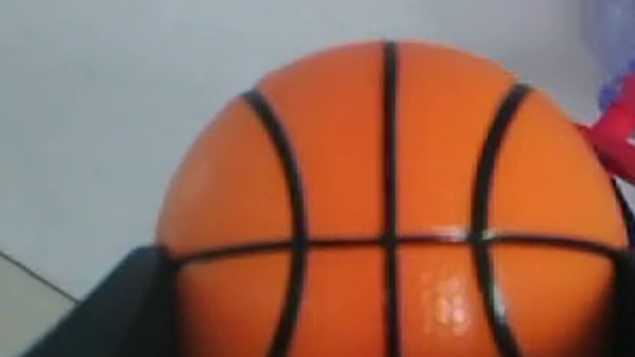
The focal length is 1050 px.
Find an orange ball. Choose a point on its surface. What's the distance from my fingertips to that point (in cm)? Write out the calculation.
Where the fingertips would meet: at (394, 324), depth: about 12.0 cm
Orange ball: at (394, 236), depth: about 10.2 cm
Ahead = object depth - fingertip depth = 10.2 - 12.0 = -1.8 cm
Right of the fingertips: about 0.0 cm
Down from the fingertips: about -1.3 cm
Total distance = sqrt(ahead^2 + right^2 + down^2) = sqrt((-1.8)^2 + 0.0^2 + (-1.3)^2) = 2.2 cm
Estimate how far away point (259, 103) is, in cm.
11.6
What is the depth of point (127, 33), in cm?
33.6
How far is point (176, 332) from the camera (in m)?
0.107
